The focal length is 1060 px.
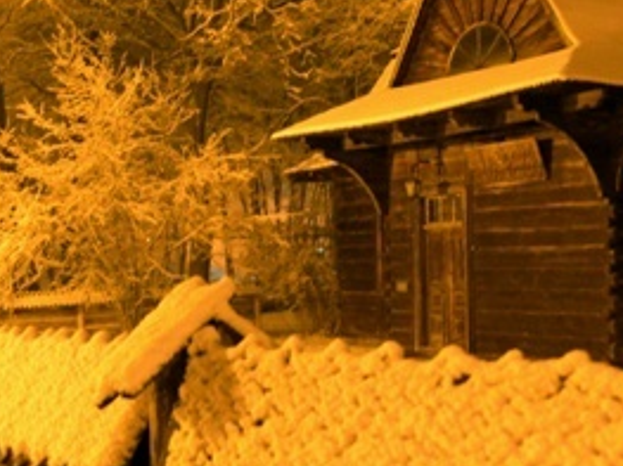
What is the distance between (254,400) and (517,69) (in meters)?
12.5

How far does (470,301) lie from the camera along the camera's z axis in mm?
16353

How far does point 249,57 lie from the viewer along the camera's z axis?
2560cm

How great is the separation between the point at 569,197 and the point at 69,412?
12.2 m

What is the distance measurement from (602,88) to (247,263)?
29.6 feet

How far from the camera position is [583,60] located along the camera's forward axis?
1354 centimetres

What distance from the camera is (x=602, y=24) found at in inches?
585

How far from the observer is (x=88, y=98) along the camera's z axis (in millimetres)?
18364

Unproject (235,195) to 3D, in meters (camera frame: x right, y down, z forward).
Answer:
(-1.46, -0.72, 20.09)

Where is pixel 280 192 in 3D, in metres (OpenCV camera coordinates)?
(-1.13, -1.42, 37.65)

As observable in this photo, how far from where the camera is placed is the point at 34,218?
1658 cm

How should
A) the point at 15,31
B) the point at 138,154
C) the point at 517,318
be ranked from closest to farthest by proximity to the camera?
the point at 517,318 < the point at 138,154 < the point at 15,31

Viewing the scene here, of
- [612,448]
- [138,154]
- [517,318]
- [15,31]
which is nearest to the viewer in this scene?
[612,448]

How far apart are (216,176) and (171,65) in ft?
28.9

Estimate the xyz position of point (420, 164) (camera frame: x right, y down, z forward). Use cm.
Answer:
(172, -109, 1722)

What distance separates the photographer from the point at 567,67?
43.2ft

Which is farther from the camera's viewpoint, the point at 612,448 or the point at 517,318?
the point at 517,318

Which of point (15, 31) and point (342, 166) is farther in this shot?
point (15, 31)

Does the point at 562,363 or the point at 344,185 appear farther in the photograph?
the point at 344,185

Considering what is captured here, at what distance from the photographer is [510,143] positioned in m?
15.5

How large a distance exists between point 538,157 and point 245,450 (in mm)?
12901

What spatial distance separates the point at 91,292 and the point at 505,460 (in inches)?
627

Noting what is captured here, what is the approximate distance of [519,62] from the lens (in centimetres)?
1501
